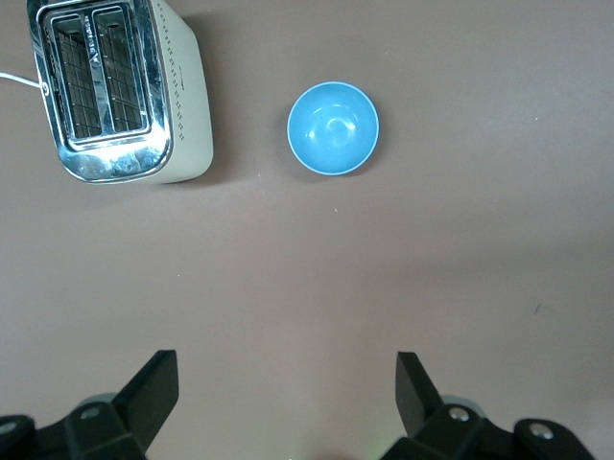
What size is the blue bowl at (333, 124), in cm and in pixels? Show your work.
Physical size ≈ 13.7 cm
Edges: (332, 81), (332, 174)
Apparent size = 174 - 81 = 93 px
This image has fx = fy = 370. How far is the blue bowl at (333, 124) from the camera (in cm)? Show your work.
Depth = focal length · physical size / apparent size = 370 · 13.7 / 93 = 54.5 cm
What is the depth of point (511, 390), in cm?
63.6
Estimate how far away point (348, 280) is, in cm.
63.0
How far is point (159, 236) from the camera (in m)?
0.643
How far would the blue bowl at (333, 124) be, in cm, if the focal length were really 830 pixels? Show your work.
Depth = focal length · physical size / apparent size = 830 · 13.7 / 93 = 122.3 cm
